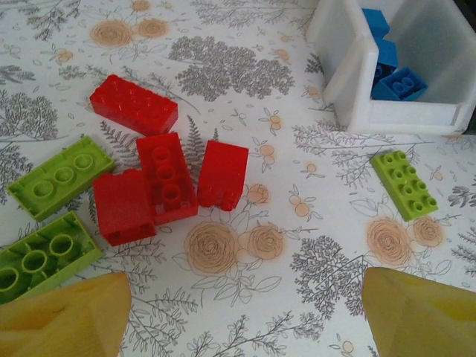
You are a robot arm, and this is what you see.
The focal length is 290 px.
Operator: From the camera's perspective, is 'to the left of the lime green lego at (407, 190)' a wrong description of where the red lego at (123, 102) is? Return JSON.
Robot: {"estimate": "no"}
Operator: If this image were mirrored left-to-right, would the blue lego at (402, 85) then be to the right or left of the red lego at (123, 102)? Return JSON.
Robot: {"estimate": "left"}
